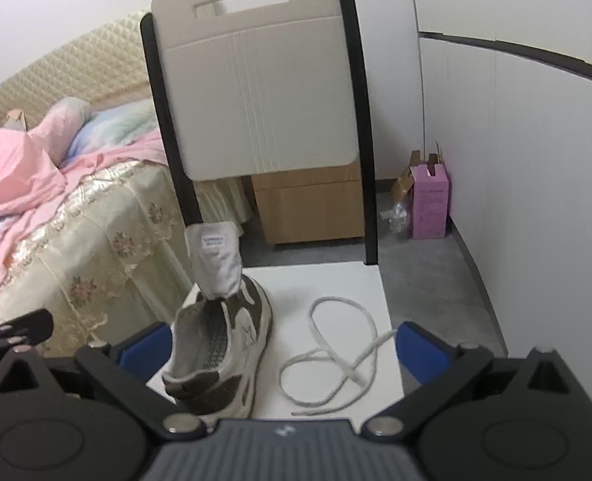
Could you check if the spot at [466, 90] is closer to the camera than 200 centimeters? True or false? Answer: True
Distance of the spot at [459, 372] from the lens? Roughly is fine. Answer: About 7 centimeters
The spot at [466, 90] to the spot at [454, 16], how far? Roughly is fine. Answer: About 24 centimeters
Give the depth of the spot at [252, 265] relative to the camera. Roughly is fine. Answer: About 132 centimeters
From where the camera is, is the spot at [545, 55] the more distant one compared to the spot at [454, 16]? True or false? Answer: False
How far is the spot at [453, 127] from where the picture was taken? Roughly is fine. Answer: About 104 centimeters
How much distance separates the camera from the spot at [46, 262]? Roughly is fine. Answer: About 49 centimeters
Taking depth into account, what's the distance between the spot at [453, 127] and the spot at [459, 372]? Roughly is fine. Answer: About 116 centimeters
